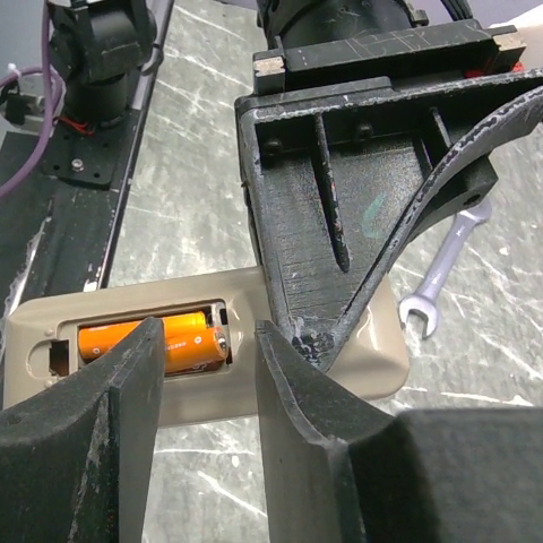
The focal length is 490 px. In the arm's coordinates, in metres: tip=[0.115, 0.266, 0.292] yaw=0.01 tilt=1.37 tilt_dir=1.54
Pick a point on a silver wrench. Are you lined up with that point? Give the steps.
Silver wrench: pixel (419, 304)
Spot straight below the gripper: (205, 333)
Offset right in the picture: about 0.263 m
Offset up in the picture: about 0.154 m
Picture right, in the arm's axes = (cos(yaw), sin(yaw)) = (cos(0.01), sin(0.01)) = (1.000, 0.010)
Picture up, in the arm's axes = (-sin(yaw), cos(yaw)) = (-0.010, 1.000)
Move = offset right * picture right + offset up * picture up = 0.263 * (1.000, 0.010) + 0.154 * (-0.010, 1.000) = (0.261, 0.157) m
Target = tip + move = (0.115, 0.266) + (0.261, 0.157) = (0.376, 0.423) m
Distance to move = sqrt(0.261^2 + 0.157^2) = 0.305 m
Lined up (within 0.02 m)? 0.305 >= 0.02, so no
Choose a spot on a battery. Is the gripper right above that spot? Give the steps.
Battery: pixel (195, 351)
Spot straight below the gripper: (205, 333)
Offset right in the picture: about -0.003 m
Offset up in the picture: about -0.005 m
Picture right, in the arm's axes = (cos(yaw), sin(yaw)) = (cos(0.01), sin(0.01)) = (1.000, 0.010)
Picture up, in the arm's axes = (-sin(yaw), cos(yaw)) = (-0.010, 1.000)
Move = offset right * picture right + offset up * picture up = -0.003 * (1.000, 0.010) + (-0.005) * (-0.010, 1.000) = (-0.003, -0.005) m
Target = tip + move = (0.115, 0.266) + (-0.003, -0.005) = (0.112, 0.261) m
Distance to move = sqrt((-0.003)^2 + (-0.005)^2) = 0.006 m
Lined up (within 0.02 m)? 0.006 < 0.02, so yes
